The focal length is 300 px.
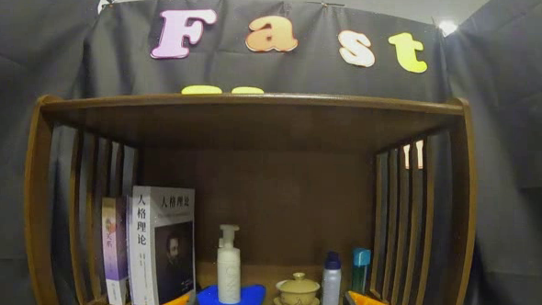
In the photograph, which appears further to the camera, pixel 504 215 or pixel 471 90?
pixel 471 90

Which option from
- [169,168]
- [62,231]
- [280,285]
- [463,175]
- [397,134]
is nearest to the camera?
[463,175]

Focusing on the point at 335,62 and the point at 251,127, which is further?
the point at 335,62

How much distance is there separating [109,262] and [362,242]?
511 mm

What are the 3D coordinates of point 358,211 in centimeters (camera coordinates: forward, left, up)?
(61.7, -18.9, -14.4)

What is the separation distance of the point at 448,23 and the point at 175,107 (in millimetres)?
1712

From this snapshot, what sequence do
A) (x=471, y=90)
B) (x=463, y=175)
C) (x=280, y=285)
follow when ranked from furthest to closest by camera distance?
1. (x=471, y=90)
2. (x=280, y=285)
3. (x=463, y=175)

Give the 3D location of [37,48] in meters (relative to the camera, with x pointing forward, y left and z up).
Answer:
(0.808, 0.876, 0.471)

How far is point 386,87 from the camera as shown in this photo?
1172 mm

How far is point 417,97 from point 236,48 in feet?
2.625

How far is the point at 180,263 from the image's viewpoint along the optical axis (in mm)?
499

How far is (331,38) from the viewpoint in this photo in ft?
4.011

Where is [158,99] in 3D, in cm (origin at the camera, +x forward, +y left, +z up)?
(30.6, 12.1, 6.7)

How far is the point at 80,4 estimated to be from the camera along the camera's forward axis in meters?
1.008

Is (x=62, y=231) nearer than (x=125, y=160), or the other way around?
(x=125, y=160)

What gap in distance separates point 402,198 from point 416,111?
0.211 meters

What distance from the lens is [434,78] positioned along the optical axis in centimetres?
122.6

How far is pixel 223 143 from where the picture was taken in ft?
1.854

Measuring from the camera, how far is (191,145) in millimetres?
589

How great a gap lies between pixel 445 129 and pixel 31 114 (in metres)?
1.187

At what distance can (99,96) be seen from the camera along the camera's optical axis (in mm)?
1021

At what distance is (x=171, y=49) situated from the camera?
3.702 feet

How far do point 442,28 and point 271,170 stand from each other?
149.7 cm
